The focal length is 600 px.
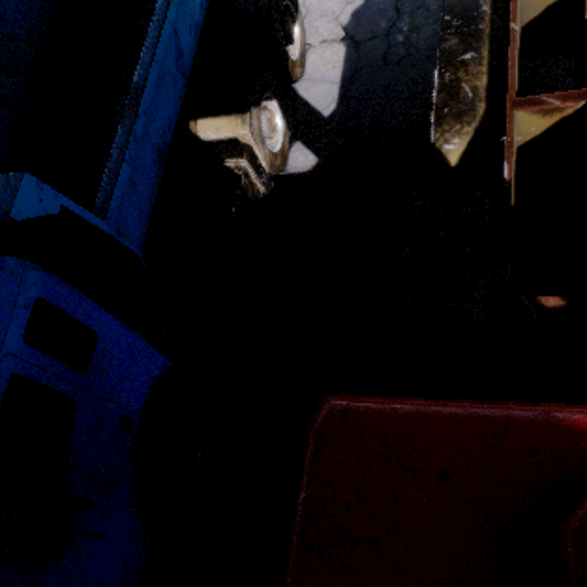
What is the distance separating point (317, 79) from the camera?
8.99 metres

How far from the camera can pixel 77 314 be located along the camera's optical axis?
428cm

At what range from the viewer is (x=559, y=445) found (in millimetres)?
2180

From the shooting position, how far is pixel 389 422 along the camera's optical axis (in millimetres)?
2444

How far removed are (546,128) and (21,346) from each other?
475cm

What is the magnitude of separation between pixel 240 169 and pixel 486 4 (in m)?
2.98

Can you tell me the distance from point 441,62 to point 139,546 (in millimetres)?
5427

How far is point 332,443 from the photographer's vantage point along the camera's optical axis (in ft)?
8.07

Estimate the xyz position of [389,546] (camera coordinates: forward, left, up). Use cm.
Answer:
(216, -36, -96)

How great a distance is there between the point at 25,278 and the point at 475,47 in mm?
4846

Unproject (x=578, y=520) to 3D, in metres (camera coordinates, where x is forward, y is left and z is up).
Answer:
(1.81, -0.89, -0.71)

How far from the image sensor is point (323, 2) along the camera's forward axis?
9.72m

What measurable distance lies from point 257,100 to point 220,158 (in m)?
1.22

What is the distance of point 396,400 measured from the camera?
2.57 m

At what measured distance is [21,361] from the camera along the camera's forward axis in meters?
3.79

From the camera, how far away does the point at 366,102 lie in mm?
8464

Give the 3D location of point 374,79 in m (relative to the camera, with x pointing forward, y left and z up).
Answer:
(8.61, -1.09, 2.84)
